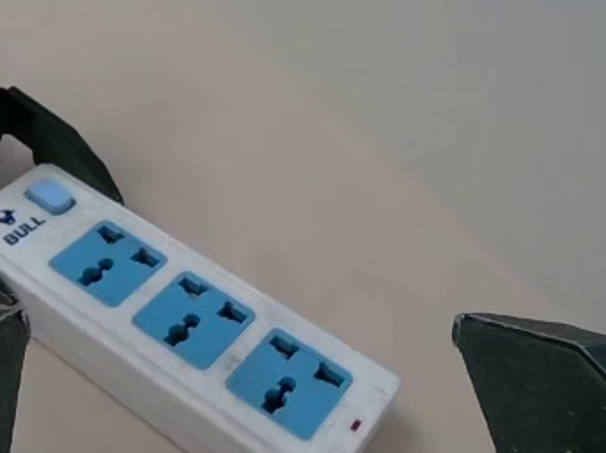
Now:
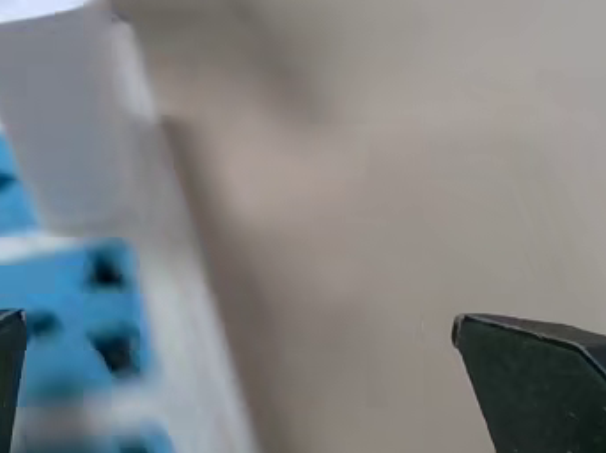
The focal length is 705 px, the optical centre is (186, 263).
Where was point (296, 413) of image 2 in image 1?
[135, 442]
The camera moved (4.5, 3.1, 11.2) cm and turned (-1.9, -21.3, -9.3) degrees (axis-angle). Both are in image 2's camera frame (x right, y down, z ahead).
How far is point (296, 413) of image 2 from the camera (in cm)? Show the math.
Match in image 1: (135, 442)
Lens distortion: small
Without the rotation = (135, 442) rotated by (1.9, 21.3, 9.3) degrees = (374, 434)
Disparity in x = 374 − 296 = 78 px
Pixels from centre = 374 − 186 = 188 px
Depth = (focal length × move right − pixels from centre × move ahead) / disparity = (705 × 4.5 − 188 × 11.2) / 78 = (3172.5 − 2105.6) / 78 = 1066.9 / 78 = 13.7 cm
